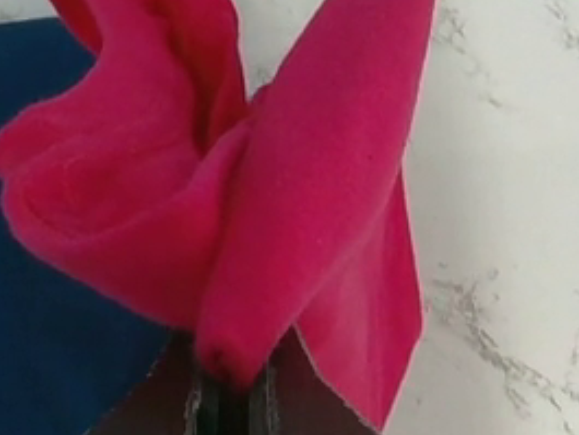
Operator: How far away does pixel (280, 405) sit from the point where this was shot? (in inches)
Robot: It's roughly 3.7 in from the lens.
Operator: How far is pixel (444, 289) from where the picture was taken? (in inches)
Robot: Maybe 17.4 in.
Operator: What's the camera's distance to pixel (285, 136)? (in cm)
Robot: It's 13.9 cm away.
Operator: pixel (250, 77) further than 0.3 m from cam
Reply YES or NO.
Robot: YES
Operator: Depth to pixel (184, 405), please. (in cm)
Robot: I'd estimate 9.4 cm.
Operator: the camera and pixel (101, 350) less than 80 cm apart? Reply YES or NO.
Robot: YES
